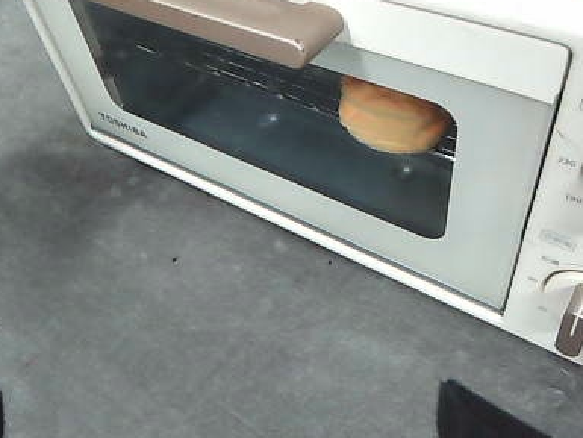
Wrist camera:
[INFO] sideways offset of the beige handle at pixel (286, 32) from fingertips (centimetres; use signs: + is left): -2.4
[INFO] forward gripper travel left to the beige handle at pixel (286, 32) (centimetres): 15.8
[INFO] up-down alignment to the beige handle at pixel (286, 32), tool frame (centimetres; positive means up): 5.3
